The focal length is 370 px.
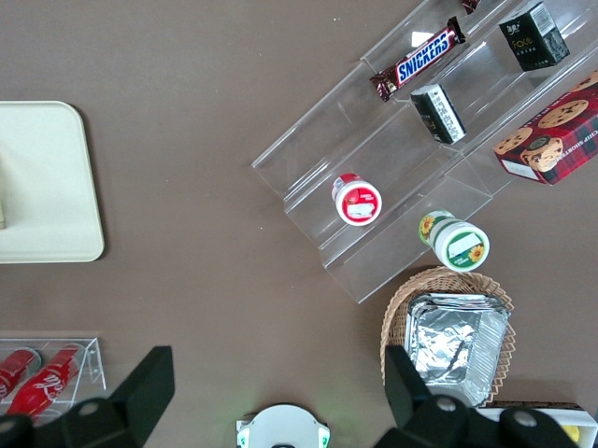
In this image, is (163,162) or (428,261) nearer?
(163,162)

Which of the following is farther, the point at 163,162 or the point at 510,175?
the point at 163,162

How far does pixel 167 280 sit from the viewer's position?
25.62 inches

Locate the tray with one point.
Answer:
(47, 187)

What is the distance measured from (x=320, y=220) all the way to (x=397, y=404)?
1.604ft

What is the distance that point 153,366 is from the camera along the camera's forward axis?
4.84 inches

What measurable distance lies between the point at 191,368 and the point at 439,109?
616mm

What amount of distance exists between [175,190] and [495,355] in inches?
24.00

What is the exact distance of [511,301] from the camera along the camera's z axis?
66.9 cm

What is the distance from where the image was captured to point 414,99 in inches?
18.13

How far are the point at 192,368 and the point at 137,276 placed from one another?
20.6 cm

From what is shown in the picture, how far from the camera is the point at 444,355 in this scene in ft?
2.20

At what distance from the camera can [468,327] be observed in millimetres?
654

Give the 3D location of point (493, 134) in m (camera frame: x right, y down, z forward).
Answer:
(0.277, -0.127, 0.545)

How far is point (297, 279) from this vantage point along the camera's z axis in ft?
2.16

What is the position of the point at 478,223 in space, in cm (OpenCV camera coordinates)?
(29.8, 0.4, 63.7)

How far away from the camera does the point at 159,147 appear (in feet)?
1.90

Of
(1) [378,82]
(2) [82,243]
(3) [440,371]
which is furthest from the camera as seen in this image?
(3) [440,371]
